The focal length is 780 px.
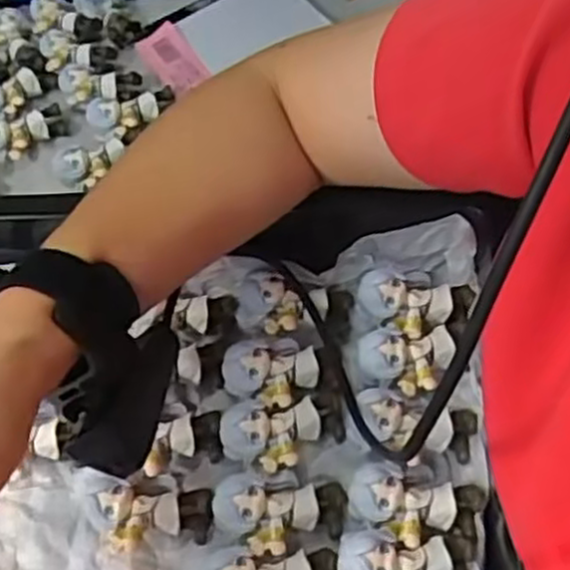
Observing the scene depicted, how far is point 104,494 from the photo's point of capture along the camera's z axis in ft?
1.235

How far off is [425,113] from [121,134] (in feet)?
0.858

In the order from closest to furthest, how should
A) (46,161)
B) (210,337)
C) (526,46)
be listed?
(526,46) < (210,337) < (46,161)

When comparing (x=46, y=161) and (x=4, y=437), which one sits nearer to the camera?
(x=4, y=437)

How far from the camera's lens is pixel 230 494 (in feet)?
1.208

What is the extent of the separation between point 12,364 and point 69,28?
0.332m

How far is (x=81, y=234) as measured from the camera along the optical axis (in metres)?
0.321

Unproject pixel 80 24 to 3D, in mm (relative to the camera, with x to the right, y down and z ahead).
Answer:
(-141, -180, 535)

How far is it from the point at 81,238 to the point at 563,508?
8.27 inches

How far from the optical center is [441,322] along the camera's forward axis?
412mm

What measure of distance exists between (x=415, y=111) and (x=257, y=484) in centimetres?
18.8

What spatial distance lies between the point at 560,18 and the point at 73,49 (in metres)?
0.365

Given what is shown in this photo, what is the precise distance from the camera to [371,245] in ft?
1.349

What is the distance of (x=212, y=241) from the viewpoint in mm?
350

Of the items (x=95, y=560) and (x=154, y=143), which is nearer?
(x=154, y=143)

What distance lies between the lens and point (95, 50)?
0.523 m

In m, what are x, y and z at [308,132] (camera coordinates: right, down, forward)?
(0.011, -0.072, 0.366)

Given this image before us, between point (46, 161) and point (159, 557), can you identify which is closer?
point (159, 557)

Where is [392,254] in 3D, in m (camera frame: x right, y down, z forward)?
(0.057, -0.016, 0.416)

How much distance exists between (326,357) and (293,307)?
0.032m

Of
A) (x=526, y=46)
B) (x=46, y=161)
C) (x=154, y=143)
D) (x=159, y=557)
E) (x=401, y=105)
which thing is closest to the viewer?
(x=526, y=46)

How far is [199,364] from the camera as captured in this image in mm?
414

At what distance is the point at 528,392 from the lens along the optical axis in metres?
0.288
